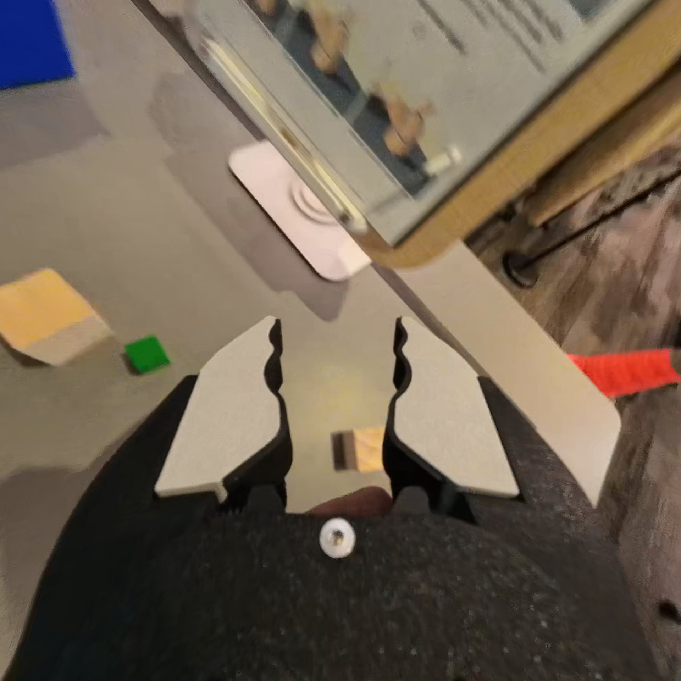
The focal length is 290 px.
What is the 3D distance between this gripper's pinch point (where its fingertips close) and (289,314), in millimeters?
207

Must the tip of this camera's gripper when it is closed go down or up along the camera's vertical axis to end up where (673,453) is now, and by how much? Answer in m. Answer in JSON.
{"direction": "down", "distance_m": 0.651}

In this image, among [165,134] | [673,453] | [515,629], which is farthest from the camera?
[673,453]

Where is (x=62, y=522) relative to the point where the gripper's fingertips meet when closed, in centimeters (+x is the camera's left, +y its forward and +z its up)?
(21.7, 8.0, -15.2)

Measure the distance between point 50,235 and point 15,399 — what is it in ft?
0.525

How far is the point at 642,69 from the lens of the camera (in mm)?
161

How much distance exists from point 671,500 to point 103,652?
2429 mm

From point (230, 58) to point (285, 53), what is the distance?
0.059 meters

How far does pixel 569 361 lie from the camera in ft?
1.567

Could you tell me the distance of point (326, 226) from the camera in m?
0.394

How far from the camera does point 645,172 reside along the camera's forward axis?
1493 mm

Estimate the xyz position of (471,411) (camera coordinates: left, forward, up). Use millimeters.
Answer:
(-36, 78, -20)

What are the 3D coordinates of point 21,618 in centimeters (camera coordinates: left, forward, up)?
(22.5, 20.2, -19.6)

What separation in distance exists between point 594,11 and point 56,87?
514 millimetres

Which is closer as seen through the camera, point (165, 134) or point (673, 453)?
point (165, 134)

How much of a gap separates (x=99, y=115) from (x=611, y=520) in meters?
2.138

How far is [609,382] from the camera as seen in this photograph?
4.336 feet

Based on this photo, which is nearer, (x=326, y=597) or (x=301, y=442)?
(x=326, y=597)

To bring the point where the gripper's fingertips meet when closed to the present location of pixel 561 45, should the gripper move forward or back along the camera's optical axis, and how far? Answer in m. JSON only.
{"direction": "forward", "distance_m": 0.026}

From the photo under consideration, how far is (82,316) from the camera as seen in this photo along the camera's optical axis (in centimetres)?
22.6

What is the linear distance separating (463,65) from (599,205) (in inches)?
84.12

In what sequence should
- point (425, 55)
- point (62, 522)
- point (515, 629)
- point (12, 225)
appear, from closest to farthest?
point (515, 629), point (425, 55), point (62, 522), point (12, 225)

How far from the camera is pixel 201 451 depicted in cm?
6.7

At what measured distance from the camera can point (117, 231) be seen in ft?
0.999

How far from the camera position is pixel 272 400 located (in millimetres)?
81

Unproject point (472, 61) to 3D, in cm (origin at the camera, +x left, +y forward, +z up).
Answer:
(-8.7, 18.8, 18.3)
